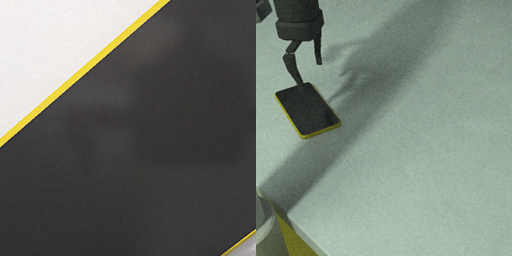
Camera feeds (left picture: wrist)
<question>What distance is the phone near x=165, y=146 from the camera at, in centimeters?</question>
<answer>15.6 cm, roughly.</answer>
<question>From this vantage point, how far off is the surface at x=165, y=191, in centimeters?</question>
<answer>16.0 cm, roughly.</answer>
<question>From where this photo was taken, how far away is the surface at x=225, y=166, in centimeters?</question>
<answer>Estimated at 15.6 cm.</answer>
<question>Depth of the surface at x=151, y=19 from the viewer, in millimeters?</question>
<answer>It's 148 mm away.</answer>
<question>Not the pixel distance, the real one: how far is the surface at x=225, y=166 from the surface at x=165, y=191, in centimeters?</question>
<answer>Roughly 1.9 cm.</answer>
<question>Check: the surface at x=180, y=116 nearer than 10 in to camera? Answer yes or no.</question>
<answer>yes</answer>
